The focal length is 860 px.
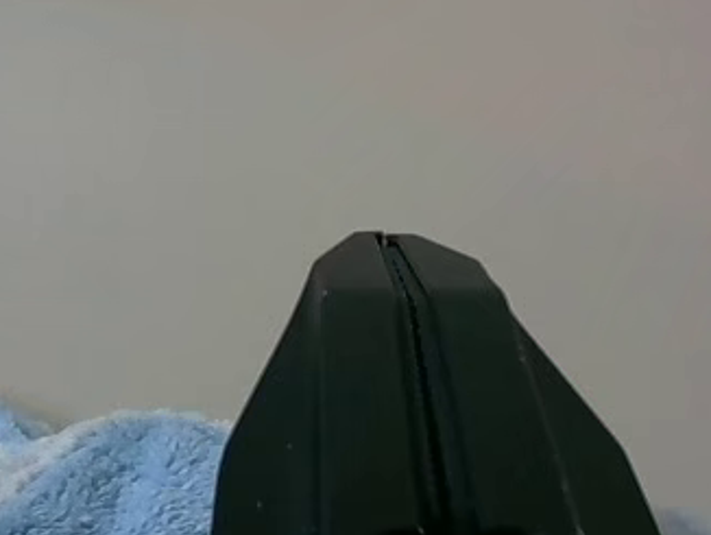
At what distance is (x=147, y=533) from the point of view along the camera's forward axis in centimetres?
9.4

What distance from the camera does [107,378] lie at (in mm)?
187

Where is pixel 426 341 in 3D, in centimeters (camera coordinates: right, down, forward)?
(0.6, 0.6, 7.2)

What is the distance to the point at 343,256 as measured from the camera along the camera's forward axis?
8.7cm

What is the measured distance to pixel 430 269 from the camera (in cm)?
8.3

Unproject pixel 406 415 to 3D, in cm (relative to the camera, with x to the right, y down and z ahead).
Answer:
(0.4, 1.1, 6.6)

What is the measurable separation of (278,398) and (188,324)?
133 millimetres

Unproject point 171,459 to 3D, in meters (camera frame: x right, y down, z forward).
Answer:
(-0.022, 0.023, 0.103)

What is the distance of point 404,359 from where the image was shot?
0.070 metres

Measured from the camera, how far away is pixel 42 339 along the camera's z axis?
195mm

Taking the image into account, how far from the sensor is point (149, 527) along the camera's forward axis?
9.5 cm

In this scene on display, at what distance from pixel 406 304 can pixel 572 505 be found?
0.070ft

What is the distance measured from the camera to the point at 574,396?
2.88 inches

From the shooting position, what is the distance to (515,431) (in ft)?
0.218

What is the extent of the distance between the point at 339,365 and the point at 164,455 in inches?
1.71
